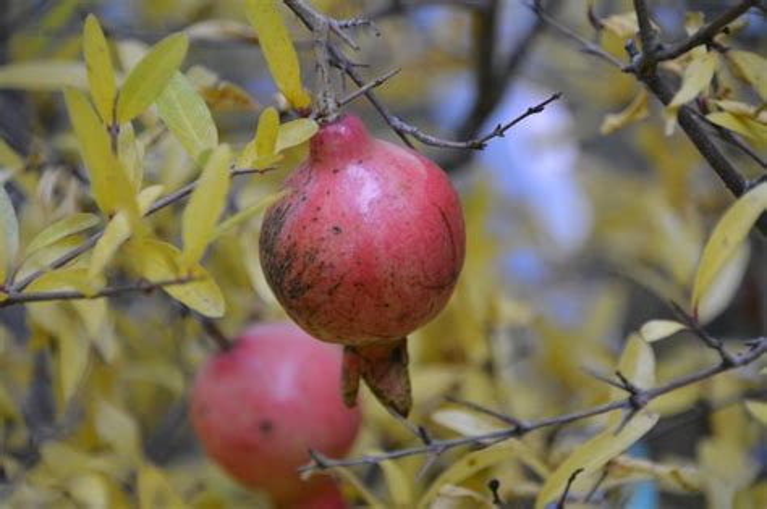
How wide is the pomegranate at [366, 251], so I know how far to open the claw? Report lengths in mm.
74 mm

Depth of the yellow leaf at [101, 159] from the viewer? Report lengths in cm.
68.6 cm

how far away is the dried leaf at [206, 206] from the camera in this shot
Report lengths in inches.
27.1 in

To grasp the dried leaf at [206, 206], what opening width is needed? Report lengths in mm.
12 mm

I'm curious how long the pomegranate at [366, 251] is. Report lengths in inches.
4.2 in

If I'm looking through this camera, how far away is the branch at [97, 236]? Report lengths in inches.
28.6 in

